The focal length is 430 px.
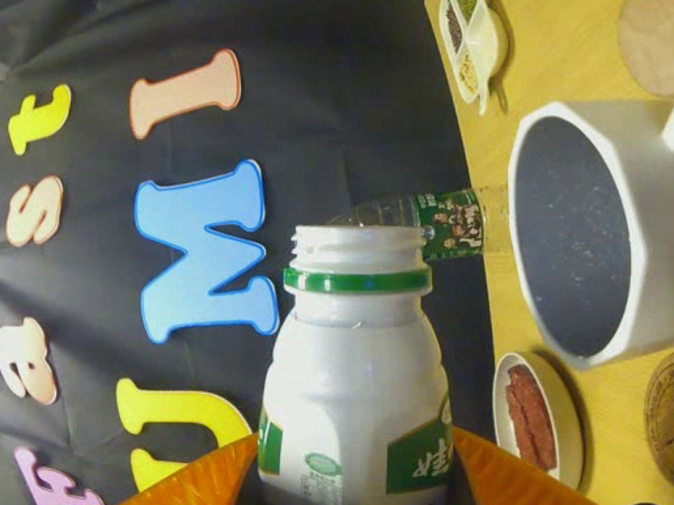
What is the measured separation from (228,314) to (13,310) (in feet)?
2.065

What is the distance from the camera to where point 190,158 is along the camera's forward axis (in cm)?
82.0

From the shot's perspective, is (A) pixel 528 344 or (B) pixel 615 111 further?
(A) pixel 528 344

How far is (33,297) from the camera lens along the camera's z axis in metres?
0.844

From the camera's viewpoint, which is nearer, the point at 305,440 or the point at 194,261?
the point at 305,440

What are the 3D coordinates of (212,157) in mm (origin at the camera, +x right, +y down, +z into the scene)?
(-248, -216, 812)

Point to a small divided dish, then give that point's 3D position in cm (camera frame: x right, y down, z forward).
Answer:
(471, 29), at (13.1, -26.0, 36.3)

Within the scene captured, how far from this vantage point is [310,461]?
9.4 centimetres

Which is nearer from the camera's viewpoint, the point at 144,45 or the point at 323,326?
the point at 323,326

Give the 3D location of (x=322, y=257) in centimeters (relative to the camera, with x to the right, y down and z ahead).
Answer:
(-0.3, 0.1, 10.1)

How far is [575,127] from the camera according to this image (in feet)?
0.242

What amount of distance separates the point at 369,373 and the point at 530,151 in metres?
0.076

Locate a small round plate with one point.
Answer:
(539, 417)

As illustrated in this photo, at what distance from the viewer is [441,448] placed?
10.1 cm

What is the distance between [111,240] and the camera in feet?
2.703

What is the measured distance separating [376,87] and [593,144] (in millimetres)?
788

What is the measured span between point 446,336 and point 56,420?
90.9 cm

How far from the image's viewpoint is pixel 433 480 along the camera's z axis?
98 mm

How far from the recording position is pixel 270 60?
2.694 feet
